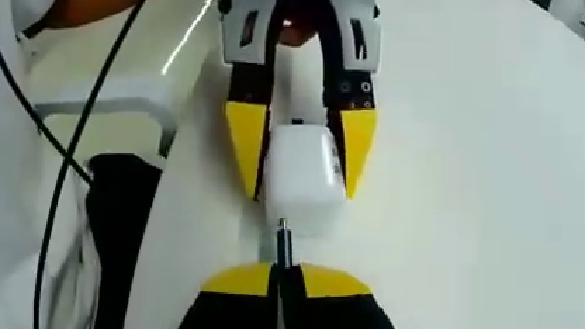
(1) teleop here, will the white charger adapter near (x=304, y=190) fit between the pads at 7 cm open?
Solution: yes
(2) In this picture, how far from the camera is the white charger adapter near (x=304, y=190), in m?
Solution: 0.134 m
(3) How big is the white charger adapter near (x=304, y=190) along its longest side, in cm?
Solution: 5.7 cm
